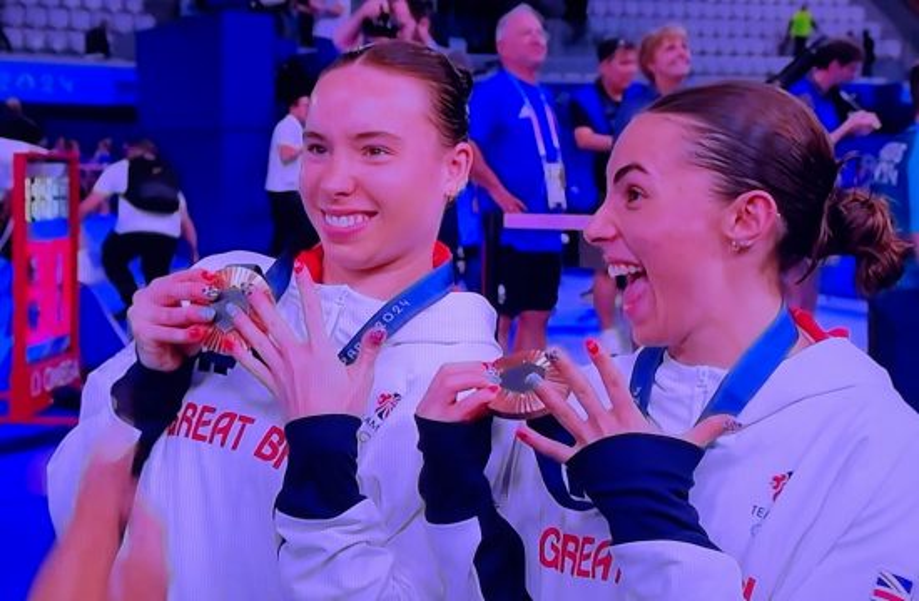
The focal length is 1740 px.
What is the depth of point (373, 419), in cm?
171.4
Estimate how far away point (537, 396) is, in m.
1.544
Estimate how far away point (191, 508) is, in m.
1.743
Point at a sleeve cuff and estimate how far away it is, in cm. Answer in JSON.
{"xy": [642, 486], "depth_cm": 147.1}
